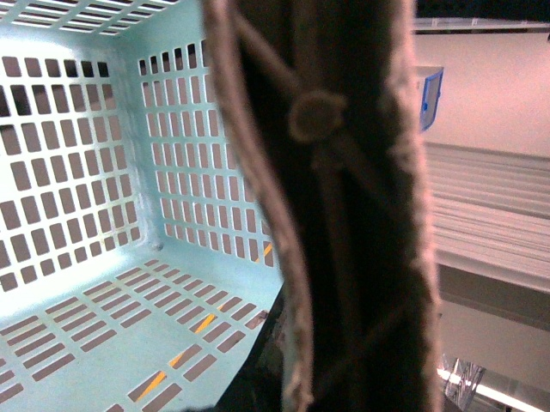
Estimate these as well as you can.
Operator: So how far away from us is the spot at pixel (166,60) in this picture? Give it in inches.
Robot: The spot at pixel (166,60) sits about 10.6 inches away.
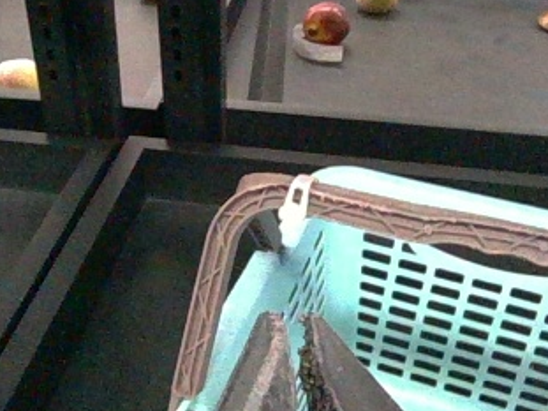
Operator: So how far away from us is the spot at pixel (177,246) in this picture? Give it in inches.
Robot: The spot at pixel (177,246) sits about 30.1 inches away.
